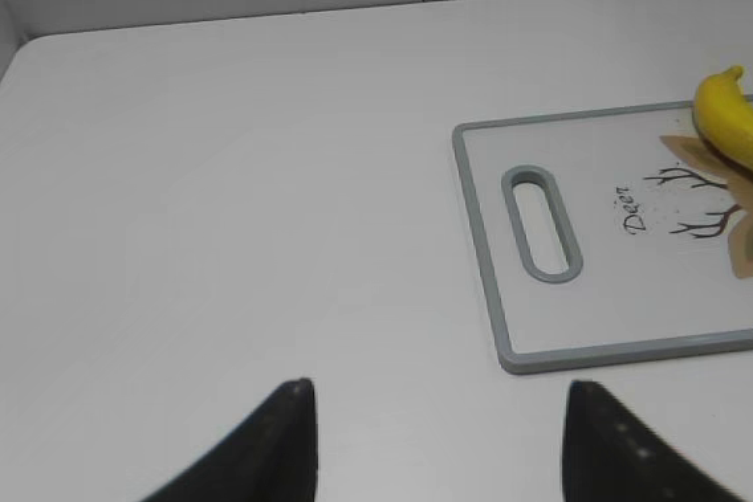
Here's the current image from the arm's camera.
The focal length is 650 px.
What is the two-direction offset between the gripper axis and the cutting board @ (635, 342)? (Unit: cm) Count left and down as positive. (-12.0, 11.1)
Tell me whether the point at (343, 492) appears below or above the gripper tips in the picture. below
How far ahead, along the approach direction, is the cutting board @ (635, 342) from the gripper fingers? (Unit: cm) 24.5
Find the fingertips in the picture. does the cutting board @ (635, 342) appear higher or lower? higher
